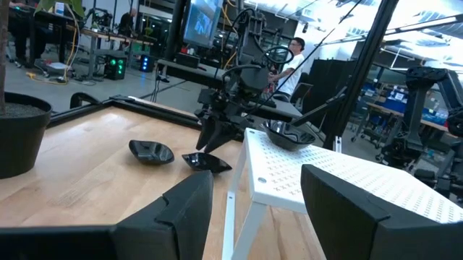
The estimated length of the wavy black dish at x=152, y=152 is 82 mm.
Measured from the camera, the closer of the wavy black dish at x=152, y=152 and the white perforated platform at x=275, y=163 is the white perforated platform.
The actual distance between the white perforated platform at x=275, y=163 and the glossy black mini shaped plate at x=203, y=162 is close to 236 mm.
